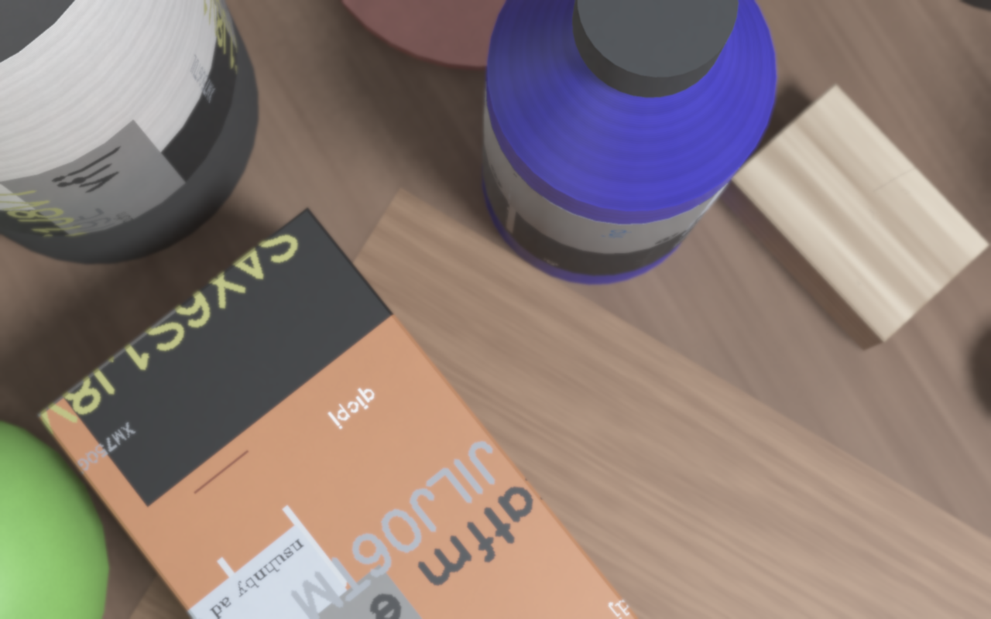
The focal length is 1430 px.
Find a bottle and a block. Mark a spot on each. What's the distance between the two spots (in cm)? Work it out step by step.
Bottle: pixel (618, 126), depth ≈ 28.6 cm
Block: pixel (852, 219), depth ≈ 37.9 cm
Gap in the image plane ≈ 7.1 cm
Depth gap = 37.9 - 28.6 = 9.3 cm
Distance = √(gap in the image plane² + depth gap²) = √(7.1² + 9.3²) = 11.7 cm
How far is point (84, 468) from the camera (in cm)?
32.2
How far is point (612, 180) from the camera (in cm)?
29.6
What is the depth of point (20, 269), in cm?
39.4
